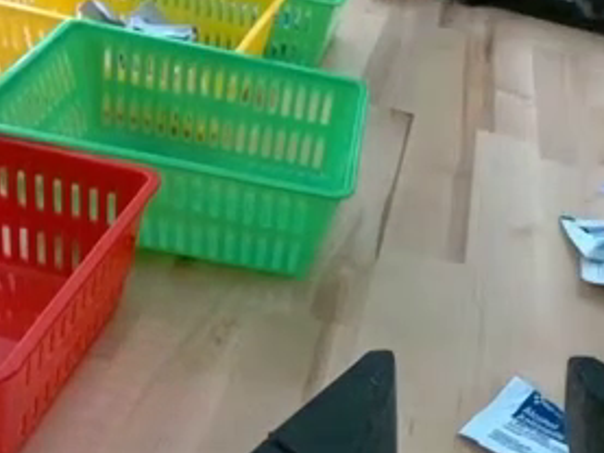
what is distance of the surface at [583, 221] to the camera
40.2 cm
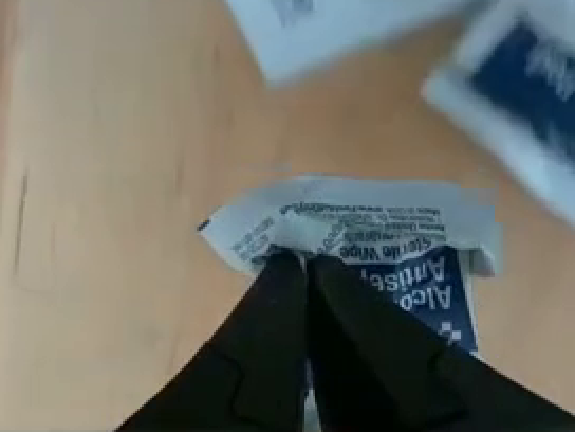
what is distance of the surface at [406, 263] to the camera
11.5 cm
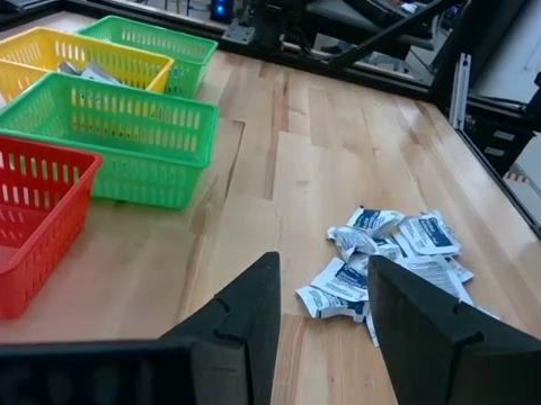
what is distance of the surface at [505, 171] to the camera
81.5 cm
